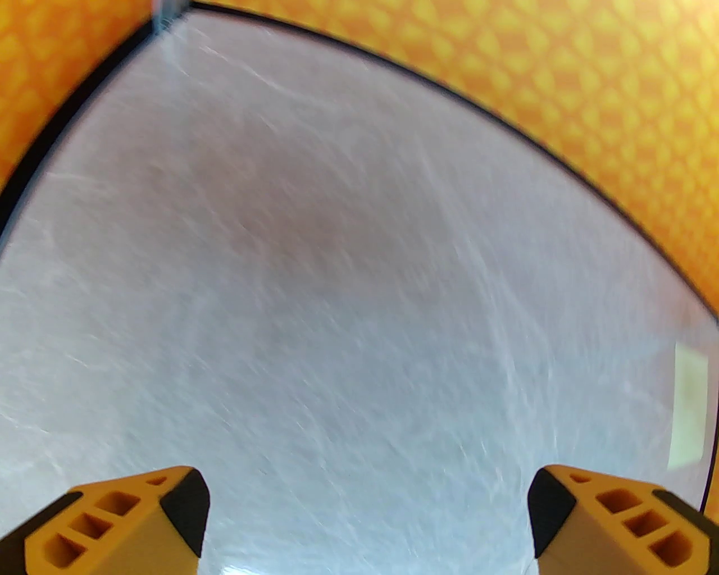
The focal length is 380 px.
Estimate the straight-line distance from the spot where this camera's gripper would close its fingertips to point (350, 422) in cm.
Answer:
16.6

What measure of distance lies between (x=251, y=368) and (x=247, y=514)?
103mm

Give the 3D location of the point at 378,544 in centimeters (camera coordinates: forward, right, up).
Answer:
(23.6, 1.6, -18.0)

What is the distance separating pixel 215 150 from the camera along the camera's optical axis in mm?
269

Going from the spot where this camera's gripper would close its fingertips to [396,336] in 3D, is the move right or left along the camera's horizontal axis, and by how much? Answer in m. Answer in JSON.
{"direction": "right", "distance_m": 0.034}

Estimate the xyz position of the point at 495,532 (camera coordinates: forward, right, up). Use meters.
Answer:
(0.266, 0.122, -0.203)

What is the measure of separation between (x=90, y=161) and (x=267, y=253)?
0.593 feet

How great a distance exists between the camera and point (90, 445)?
192 mm

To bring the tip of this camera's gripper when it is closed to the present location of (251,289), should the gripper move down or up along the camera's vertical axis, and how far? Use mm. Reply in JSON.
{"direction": "up", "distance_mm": 54}

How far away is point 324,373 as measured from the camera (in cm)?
25.6

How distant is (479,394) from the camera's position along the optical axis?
0.289 metres

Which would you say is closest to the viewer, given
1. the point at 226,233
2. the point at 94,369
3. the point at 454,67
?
the point at 94,369

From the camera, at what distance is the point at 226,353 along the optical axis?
9.43 inches

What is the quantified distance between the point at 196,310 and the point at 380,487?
7.05 inches

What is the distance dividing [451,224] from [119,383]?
29.2 centimetres

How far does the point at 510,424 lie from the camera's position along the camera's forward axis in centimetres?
29.3

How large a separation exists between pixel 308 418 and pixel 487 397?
0.148 metres

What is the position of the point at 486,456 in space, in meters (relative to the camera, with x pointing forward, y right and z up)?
(0.279, 0.107, -0.128)

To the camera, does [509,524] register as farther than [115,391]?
Yes

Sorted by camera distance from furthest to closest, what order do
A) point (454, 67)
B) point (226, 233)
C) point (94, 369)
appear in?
point (454, 67) → point (226, 233) → point (94, 369)

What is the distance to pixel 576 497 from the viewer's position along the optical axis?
66 mm

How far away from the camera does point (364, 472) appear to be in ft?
0.811

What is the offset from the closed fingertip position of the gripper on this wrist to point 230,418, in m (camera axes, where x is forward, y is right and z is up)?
(0.138, -0.078, -0.031)

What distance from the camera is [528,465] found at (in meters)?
0.290

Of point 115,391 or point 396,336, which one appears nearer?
point 115,391

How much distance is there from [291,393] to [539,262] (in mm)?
266
